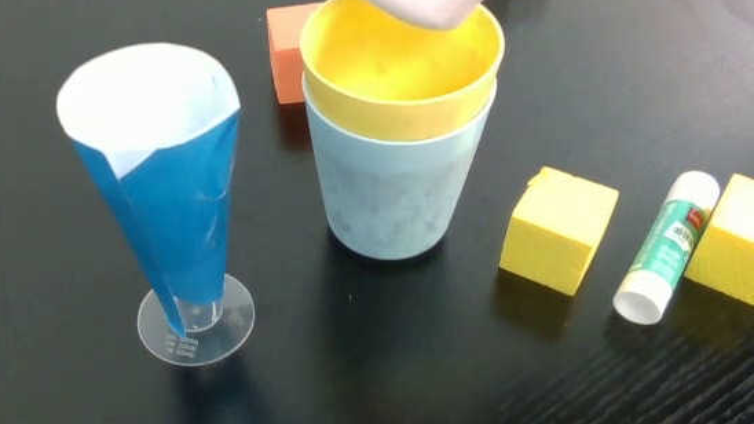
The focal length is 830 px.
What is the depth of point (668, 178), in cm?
42.1
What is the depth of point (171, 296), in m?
0.335
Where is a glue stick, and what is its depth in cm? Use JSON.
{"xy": [662, 245], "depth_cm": 36.9}
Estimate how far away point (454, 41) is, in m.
0.345
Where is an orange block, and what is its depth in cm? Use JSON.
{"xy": [282, 51], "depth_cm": 43.6}
